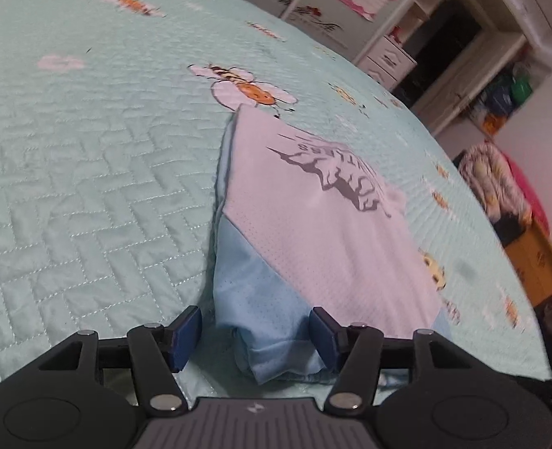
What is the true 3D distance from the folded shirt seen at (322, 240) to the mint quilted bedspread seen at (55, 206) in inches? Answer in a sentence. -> Taking depth into account, the folded shirt seen at (322, 240) and the mint quilted bedspread seen at (55, 206) are 6.5 inches apart.
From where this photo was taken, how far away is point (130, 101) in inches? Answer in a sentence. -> The depth of point (130, 101) is 8.7 inches.
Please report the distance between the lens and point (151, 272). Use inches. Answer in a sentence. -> Point (151, 272) has a depth from the camera of 5.6 inches.
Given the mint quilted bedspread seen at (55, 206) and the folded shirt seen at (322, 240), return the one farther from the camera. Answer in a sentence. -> Of the mint quilted bedspread seen at (55, 206) and the folded shirt seen at (322, 240), the one farther from the camera is the folded shirt.
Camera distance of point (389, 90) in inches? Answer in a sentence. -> The range from the camera to point (389, 90) is 87.8 inches.
